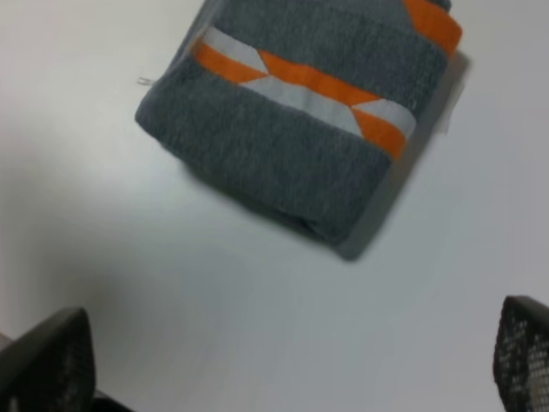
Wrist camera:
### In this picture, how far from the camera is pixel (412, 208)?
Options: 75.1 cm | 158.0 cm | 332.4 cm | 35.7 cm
35.7 cm

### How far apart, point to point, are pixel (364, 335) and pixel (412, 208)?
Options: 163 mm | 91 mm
91 mm

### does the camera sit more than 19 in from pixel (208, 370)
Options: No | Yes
No

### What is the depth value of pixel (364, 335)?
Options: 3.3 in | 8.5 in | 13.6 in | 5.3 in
13.6 in

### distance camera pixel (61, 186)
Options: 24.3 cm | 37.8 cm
37.8 cm

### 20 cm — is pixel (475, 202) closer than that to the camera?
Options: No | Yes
No

